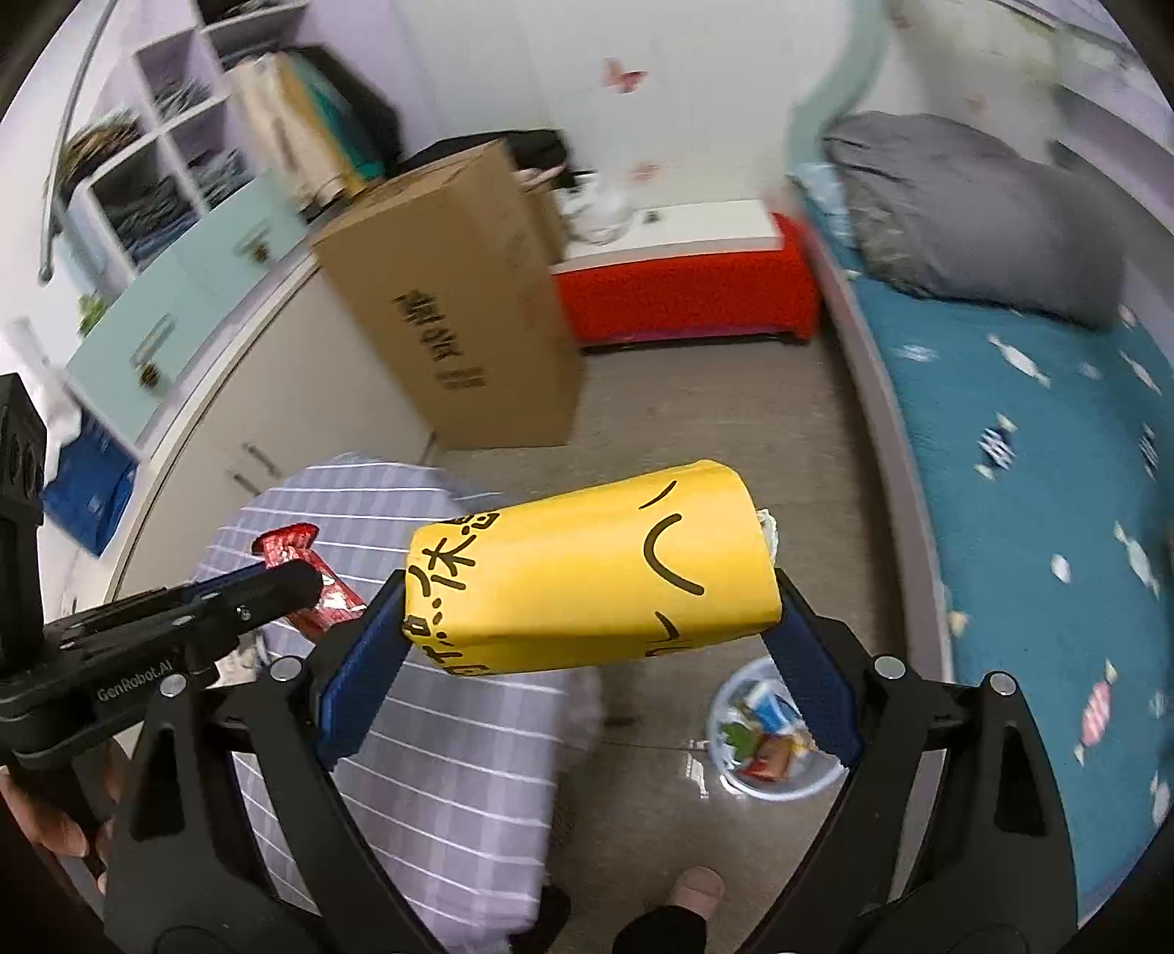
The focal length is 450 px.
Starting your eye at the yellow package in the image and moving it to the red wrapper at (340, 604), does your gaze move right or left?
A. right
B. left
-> B
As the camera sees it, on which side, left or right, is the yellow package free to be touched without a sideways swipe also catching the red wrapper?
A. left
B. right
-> B
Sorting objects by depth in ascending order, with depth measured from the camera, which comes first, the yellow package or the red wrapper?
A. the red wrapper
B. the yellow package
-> B
